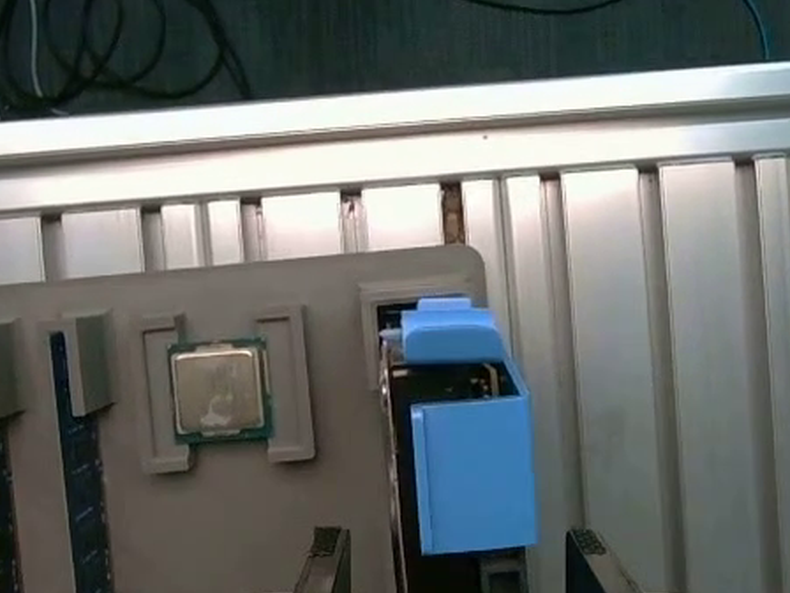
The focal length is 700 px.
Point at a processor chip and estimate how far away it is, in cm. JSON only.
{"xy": [217, 387], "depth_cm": 25.9}
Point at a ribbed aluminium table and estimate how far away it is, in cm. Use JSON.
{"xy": [739, 309], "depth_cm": 28.4}
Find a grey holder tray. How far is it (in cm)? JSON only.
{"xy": [335, 293], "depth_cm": 27.3}
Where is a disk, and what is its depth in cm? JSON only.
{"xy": [466, 445], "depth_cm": 12.1}
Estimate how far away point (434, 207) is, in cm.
28.0
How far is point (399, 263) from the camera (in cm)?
27.4
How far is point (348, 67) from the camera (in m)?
1.103
